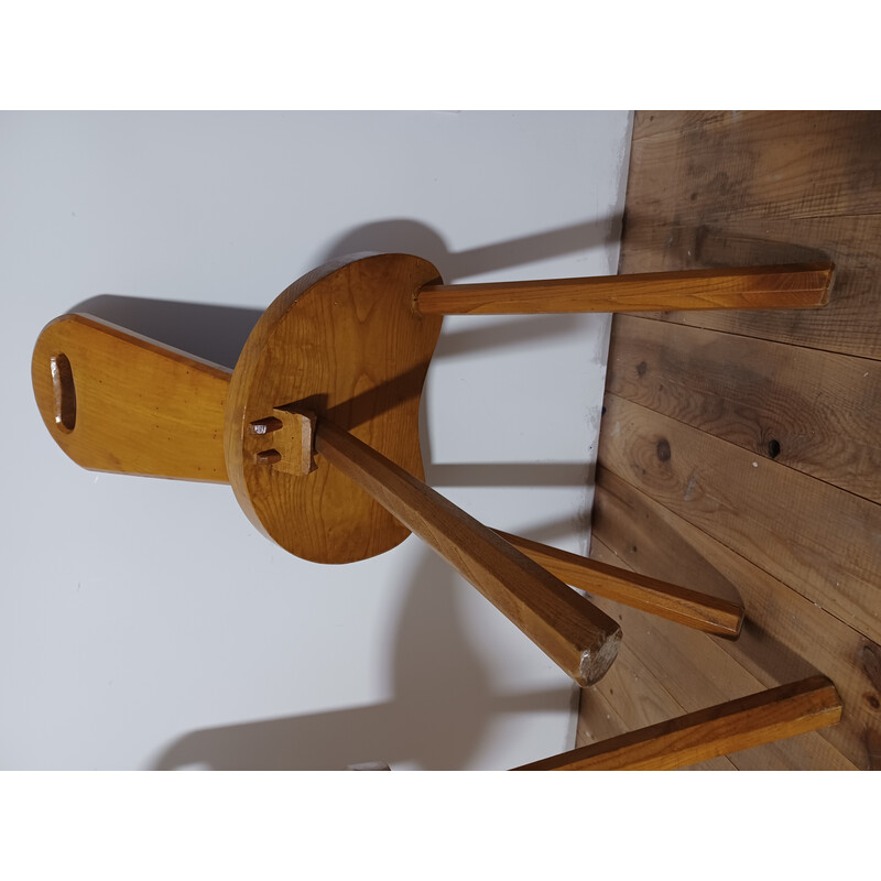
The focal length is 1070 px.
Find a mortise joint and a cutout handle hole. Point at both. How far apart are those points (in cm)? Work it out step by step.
Mortise joint: at (289, 439), depth: about 101.1 cm
Cutout handle hole: at (64, 392), depth: about 118.2 cm
Offset across the image: about 27.6 cm
Depth offset = 118.2 - 101.1 = 17.1 cm
Straight-line distance = sqrt(offset across the image^2 + depth offset^2) = sqrt(27.6^2 + 17.1^2) = 32.5 cm
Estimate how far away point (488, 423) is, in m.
1.37
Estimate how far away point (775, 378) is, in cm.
107.2
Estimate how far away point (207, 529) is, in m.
1.30
